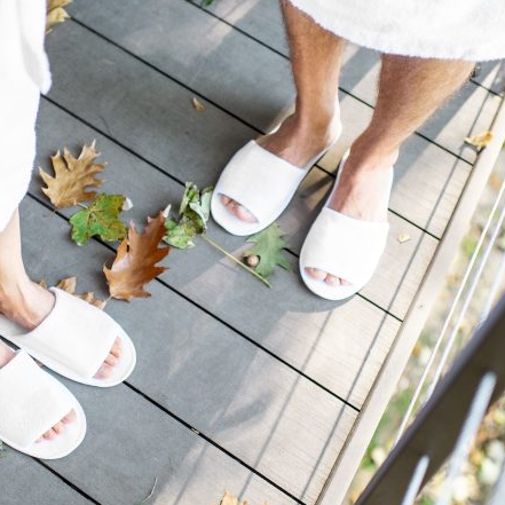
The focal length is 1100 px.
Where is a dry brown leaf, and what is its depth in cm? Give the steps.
Location: (137, 260)
Edges: (117, 298), (164, 211)
Size in the image = sqrt((164 - 117)**2 + (298 - 211)**2) = 99 px
Real size ~ 13.3 cm
Distance from the camera = focal length * real size / size in the image = 1100 * 13.3 / 99 = 147.8 cm
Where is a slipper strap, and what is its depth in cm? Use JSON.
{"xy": [20, 401], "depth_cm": 135.6}
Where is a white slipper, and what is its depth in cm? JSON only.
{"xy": [58, 334], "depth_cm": 139.1}
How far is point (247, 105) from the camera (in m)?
1.65
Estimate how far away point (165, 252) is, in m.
1.48
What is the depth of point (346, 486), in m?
1.39
